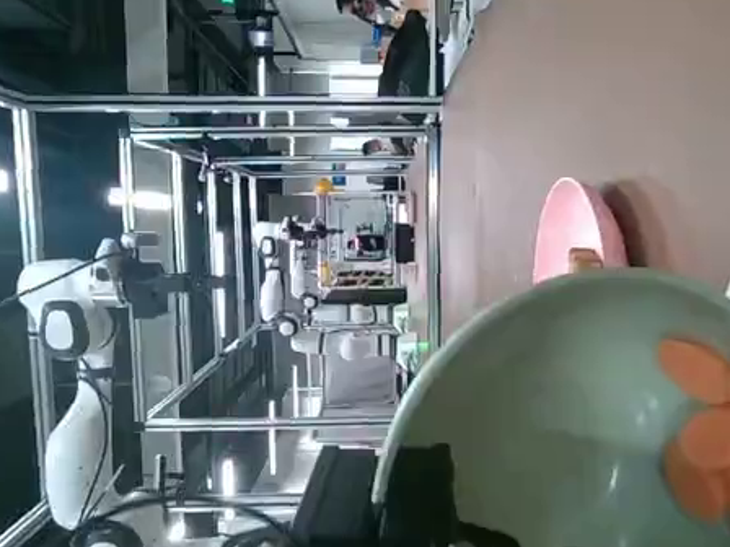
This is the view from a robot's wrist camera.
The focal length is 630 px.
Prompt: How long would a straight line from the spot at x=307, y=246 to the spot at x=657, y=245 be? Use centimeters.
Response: About 358.5 centimeters

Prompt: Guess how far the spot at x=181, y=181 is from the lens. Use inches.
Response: About 158.3 inches

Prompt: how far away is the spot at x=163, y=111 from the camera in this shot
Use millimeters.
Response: About 1810 millimeters

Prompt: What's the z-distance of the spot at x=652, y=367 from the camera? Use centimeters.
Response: About 16.3 centimeters

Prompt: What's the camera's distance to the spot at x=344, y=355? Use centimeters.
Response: About 335.2 centimeters

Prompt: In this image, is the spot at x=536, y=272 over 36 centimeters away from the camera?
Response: Yes

